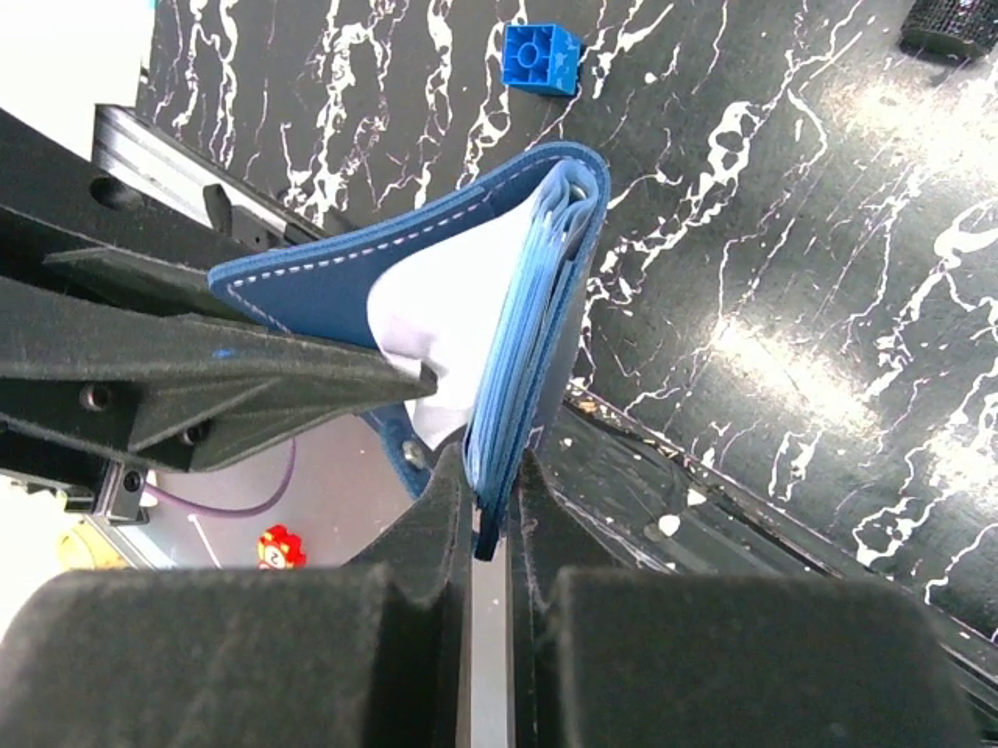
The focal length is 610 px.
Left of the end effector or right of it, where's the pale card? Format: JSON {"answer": "left"}
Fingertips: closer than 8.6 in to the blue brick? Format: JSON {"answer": false}
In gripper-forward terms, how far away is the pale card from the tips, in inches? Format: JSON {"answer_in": 0.5}
